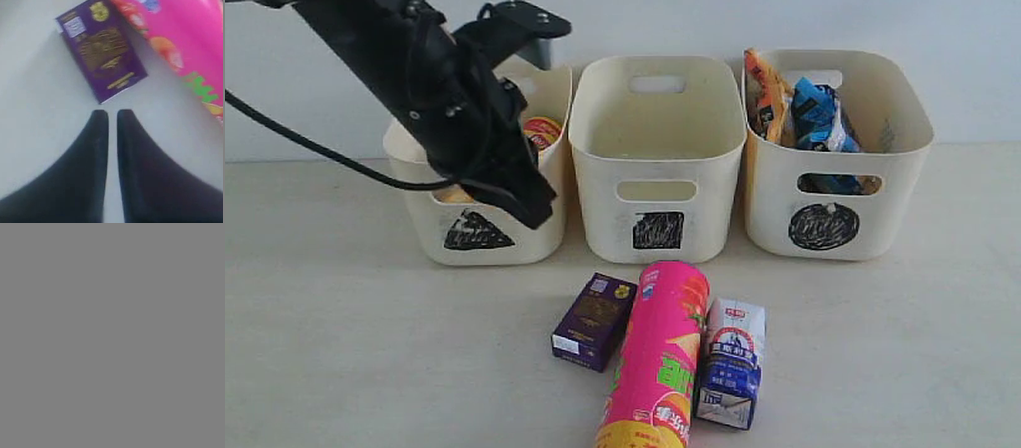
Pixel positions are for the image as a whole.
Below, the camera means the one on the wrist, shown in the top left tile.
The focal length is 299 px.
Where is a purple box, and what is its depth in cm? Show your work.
Location: (100, 47)
Edge pixels: (78, 5), (124, 89)
Apparent size = sqrt((124 - 78)**2 + (89 - 5)**2) = 96 px
Physical size ~ 8.3 cm
Depth = focal length * physical size / apparent size = 299 * 8.3 / 96 = 25.9 cm
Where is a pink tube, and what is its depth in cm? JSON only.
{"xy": [205, 47], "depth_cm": 23.3}
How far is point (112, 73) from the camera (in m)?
0.262
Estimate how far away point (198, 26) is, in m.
0.231
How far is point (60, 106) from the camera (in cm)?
29.0
